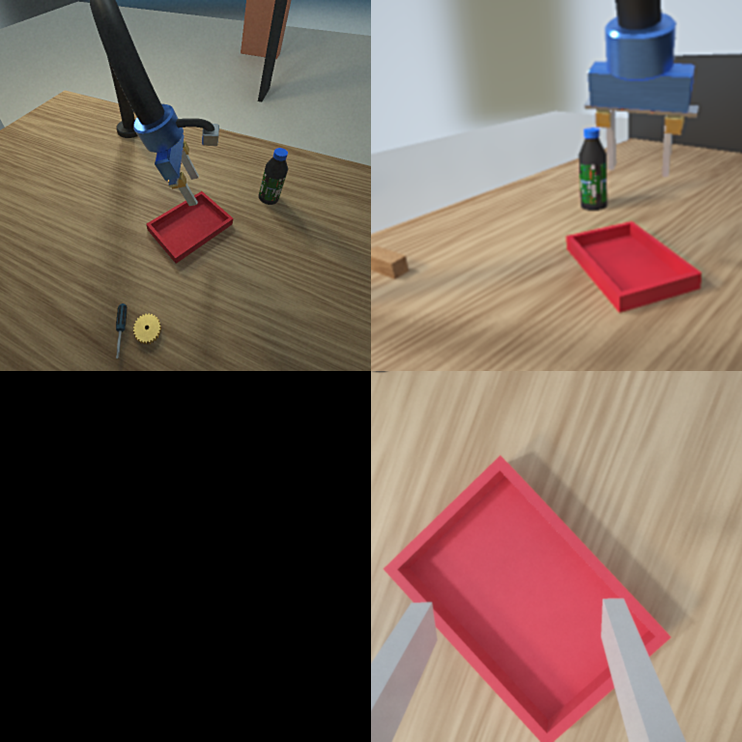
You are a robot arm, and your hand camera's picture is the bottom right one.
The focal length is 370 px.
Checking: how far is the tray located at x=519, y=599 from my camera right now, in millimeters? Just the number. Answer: 276
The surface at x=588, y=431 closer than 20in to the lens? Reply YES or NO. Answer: YES.
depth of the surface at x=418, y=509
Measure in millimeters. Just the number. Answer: 281
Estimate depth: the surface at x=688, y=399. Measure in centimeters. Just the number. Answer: 27.2
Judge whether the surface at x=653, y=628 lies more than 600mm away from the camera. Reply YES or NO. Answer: NO.
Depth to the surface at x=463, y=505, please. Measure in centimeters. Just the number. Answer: 25.6
